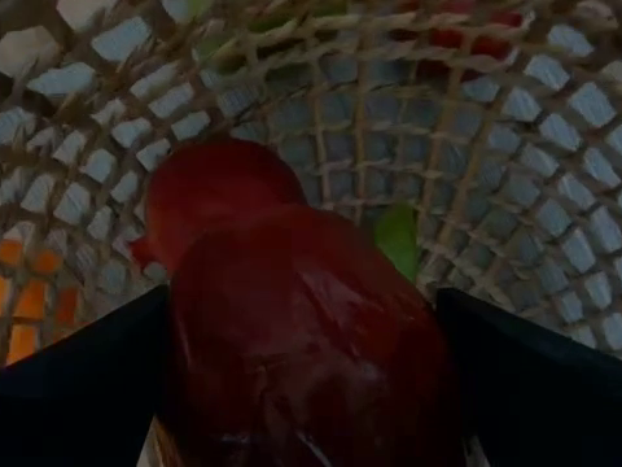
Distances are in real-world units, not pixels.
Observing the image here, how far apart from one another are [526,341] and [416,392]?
2.2 cm

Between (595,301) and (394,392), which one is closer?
(394,392)

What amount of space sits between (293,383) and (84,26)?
0.359ft

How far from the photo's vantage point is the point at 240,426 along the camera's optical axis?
0.236ft

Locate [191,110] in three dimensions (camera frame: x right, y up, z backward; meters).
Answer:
(-0.059, 0.060, -0.203)

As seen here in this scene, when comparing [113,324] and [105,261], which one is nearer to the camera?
[113,324]

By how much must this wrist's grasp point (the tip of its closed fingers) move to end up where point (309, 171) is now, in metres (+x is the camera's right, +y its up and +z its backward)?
(-0.002, 0.056, -0.139)

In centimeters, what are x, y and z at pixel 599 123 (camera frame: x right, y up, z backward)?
(12.5, 4.8, -19.3)

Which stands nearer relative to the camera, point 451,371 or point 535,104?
point 451,371

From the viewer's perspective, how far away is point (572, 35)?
17.2 centimetres

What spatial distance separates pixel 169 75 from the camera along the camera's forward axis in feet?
0.57

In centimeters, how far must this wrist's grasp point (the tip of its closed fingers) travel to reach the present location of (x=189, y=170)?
10.3

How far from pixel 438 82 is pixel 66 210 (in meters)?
0.19

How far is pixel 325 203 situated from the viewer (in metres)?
0.25

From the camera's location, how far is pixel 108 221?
0.22 m

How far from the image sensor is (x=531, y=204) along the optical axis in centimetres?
24.5

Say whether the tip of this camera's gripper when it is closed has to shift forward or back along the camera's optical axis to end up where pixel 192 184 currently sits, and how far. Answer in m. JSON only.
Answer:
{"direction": "forward", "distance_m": 0.071}

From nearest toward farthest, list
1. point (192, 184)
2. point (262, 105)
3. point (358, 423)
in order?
point (358, 423) < point (192, 184) < point (262, 105)

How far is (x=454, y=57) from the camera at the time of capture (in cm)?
19.6

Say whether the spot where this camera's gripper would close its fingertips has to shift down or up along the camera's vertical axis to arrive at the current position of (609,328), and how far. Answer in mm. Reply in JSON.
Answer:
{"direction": "down", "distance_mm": 31}

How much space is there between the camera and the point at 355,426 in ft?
0.24

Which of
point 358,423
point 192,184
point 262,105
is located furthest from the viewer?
point 262,105

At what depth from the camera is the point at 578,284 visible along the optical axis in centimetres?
24.5

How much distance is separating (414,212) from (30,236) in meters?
0.20

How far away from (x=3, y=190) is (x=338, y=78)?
158mm

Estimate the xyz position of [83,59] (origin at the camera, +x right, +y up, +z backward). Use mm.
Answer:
(-71, 54, -125)

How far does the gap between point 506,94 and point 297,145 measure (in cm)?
10.8
